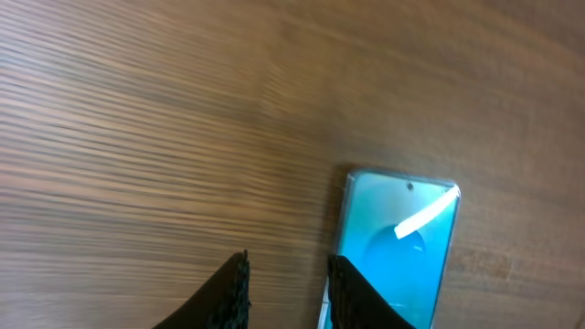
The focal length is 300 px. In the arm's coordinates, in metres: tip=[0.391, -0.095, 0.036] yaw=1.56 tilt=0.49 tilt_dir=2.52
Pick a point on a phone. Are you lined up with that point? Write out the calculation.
Phone: pixel (400, 206)
Spot straight below the gripper: (260, 229)
Gap right in the image ≈ 0.072 m
Gap up in the image ≈ 0.010 m
Image right, in the arm's axes = (cos(yaw), sin(yaw)) = (cos(1.56), sin(1.56)) = (0.011, 1.000)
Image up, in the arm's axes = (-sin(yaw), cos(yaw)) = (-1.000, 0.011)
Move = gap right · image right + gap up · image up = 0.072 · (0.011, 1.000) + 0.010 · (-1.000, 0.011) = (-0.009, 0.072) m
New position = tip + move = (0.391, -0.095) + (-0.009, 0.072) = (0.382, -0.023) m
Length of the move = √((-0.009)² + 0.072²) = 0.073 m
Lined up (within 0.02 m)? 0.073 ≥ 0.02, so no
